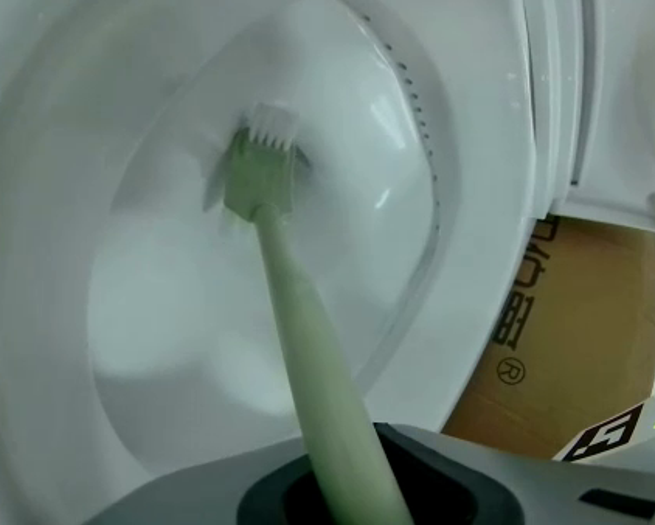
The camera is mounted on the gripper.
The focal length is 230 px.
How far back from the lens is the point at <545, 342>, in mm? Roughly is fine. 195 mm
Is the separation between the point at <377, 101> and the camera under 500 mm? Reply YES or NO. YES
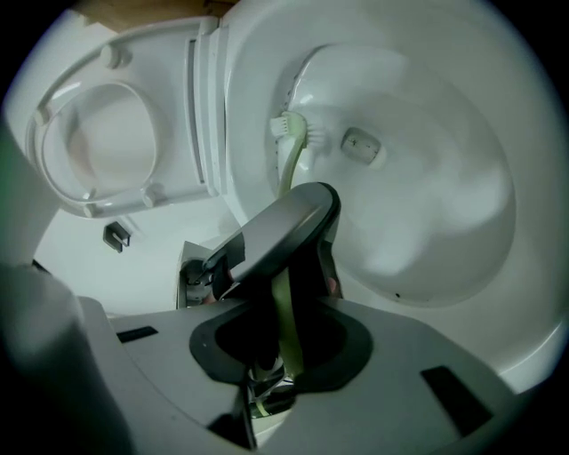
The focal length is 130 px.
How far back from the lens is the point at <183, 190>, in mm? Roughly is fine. 296 mm
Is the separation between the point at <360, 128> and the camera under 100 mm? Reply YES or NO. NO
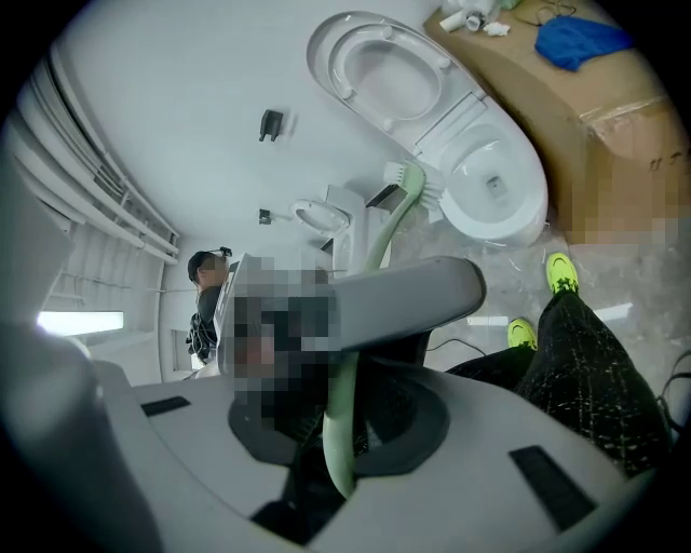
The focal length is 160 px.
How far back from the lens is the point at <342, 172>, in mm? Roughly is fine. 1195 mm
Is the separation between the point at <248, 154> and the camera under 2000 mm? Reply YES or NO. YES
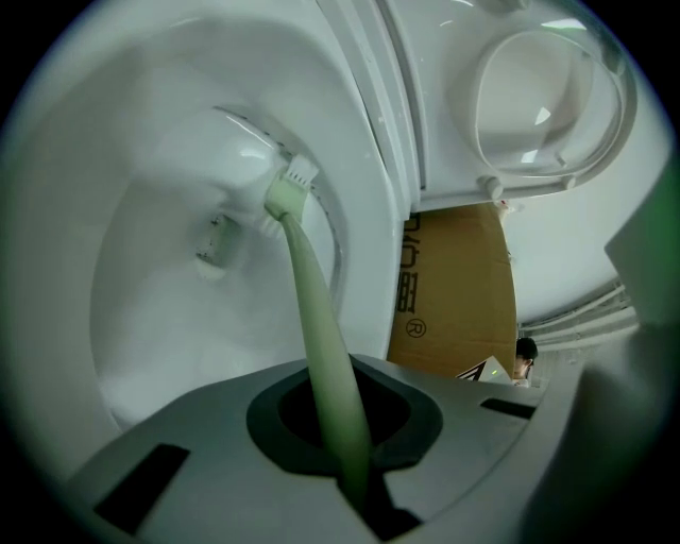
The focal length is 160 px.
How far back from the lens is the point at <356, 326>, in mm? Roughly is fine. 223 mm
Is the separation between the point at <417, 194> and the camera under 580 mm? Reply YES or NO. YES
